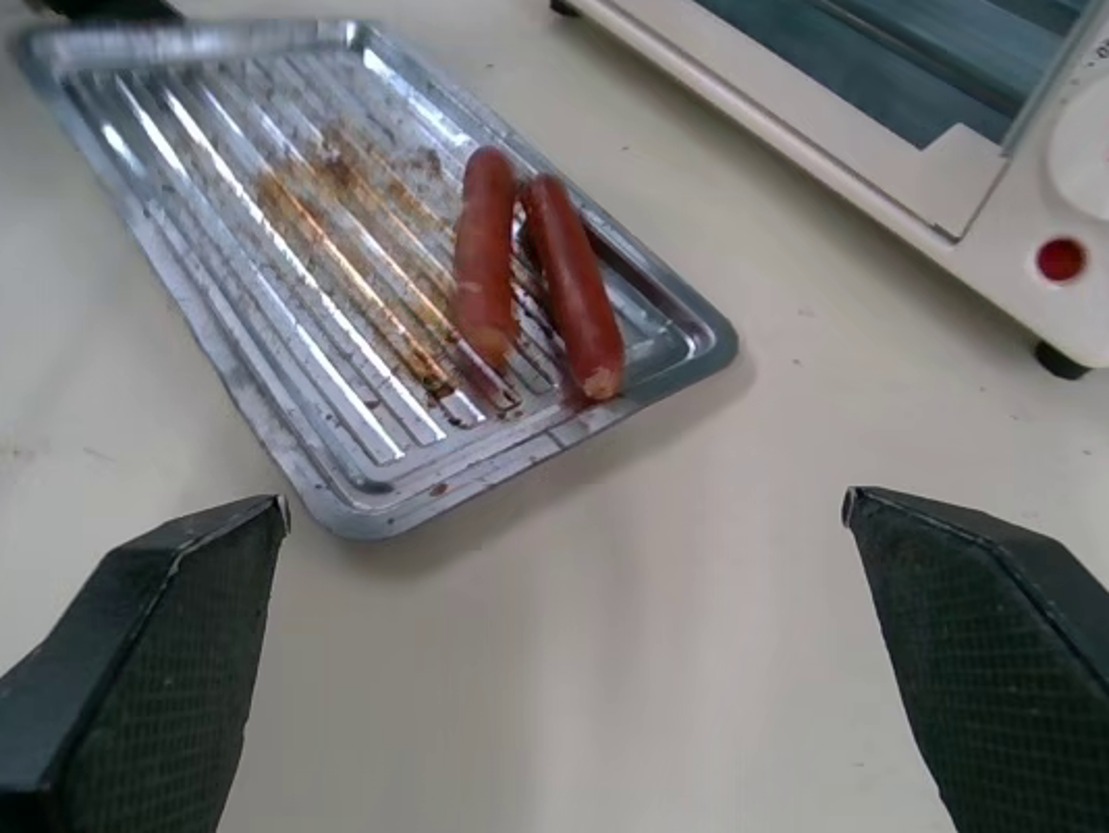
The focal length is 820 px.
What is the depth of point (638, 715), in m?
0.189
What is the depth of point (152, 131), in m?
0.303
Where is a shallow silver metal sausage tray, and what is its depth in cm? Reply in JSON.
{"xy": [279, 160], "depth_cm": 30.4}
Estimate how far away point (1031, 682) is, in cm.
6.8
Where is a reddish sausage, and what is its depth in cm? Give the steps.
Location: (578, 300)
Edge pixels: (548, 295), (602, 278)
Span in the image = √((602 - 548)² + (295 - 278)²) = 57 px
Physical span ≈ 1.7 cm
Depth = focal length · physical span / span in the image = 820 · 1.7 / 57 = 24.5 cm
